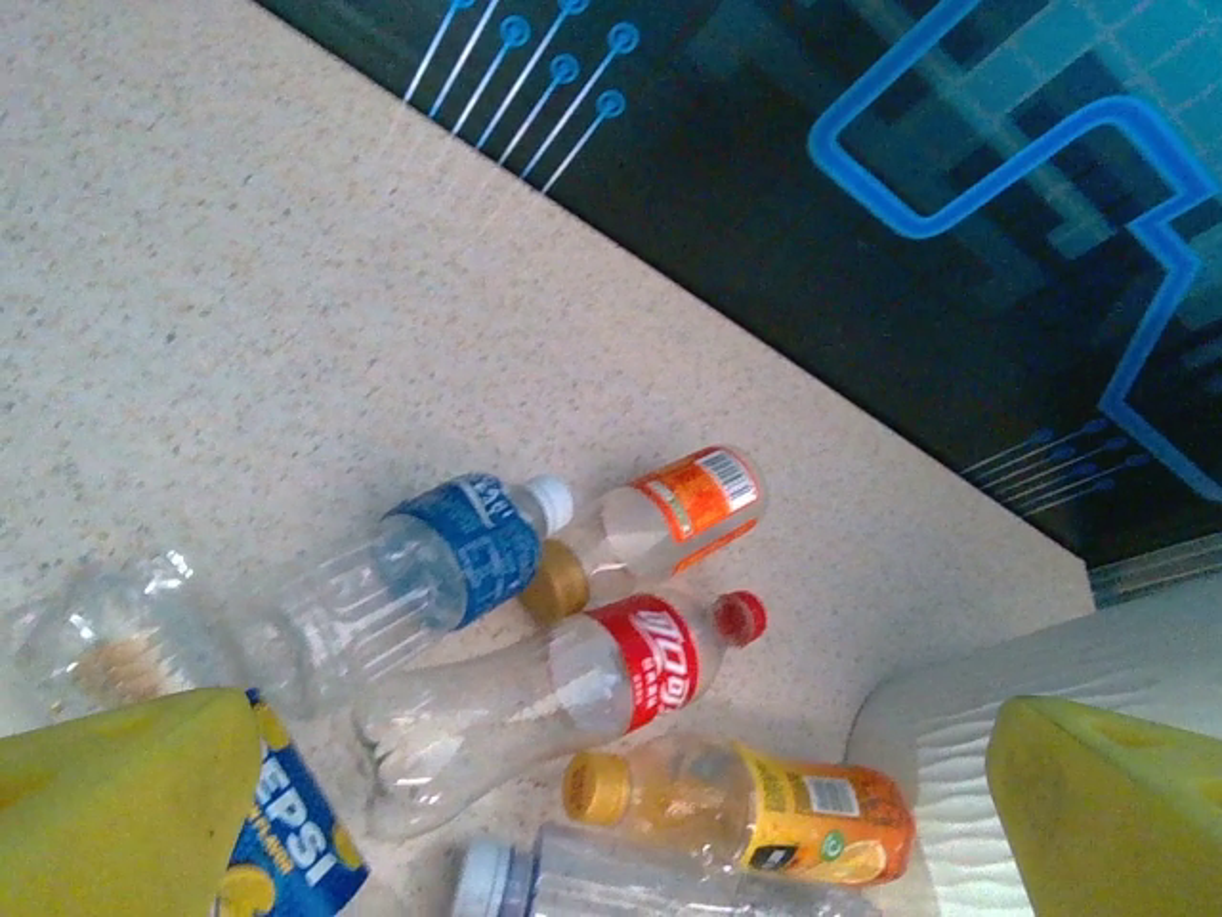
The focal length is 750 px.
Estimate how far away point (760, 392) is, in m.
0.599
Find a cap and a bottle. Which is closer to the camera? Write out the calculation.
Cap: pixel (596, 774), depth ≈ 32.4 cm
Bottle: pixel (659, 524), depth ≈ 39.4 cm
Compare the depths: 32.4 < 39.4
Answer: cap
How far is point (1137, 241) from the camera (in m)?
0.518
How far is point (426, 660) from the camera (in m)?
0.349
